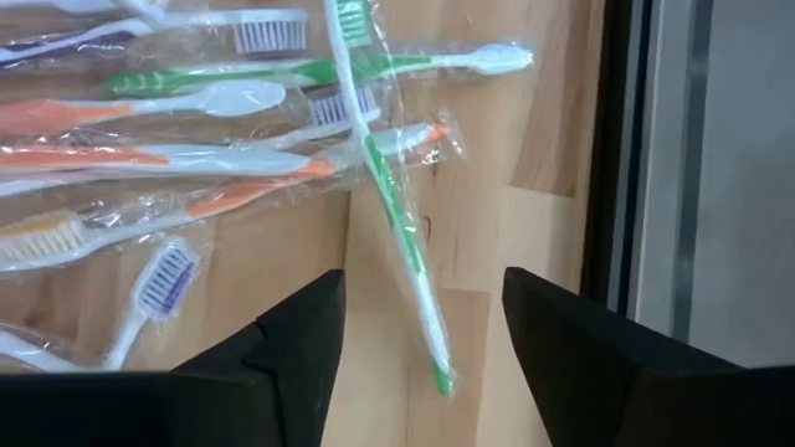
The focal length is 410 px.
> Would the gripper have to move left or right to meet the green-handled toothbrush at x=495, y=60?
Right
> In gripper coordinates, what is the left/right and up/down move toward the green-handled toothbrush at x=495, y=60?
36 mm right, then 60 mm up
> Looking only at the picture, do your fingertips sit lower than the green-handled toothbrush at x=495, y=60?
Yes
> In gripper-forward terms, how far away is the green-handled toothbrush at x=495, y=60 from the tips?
Roughly 110 mm
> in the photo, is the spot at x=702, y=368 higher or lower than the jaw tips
Lower
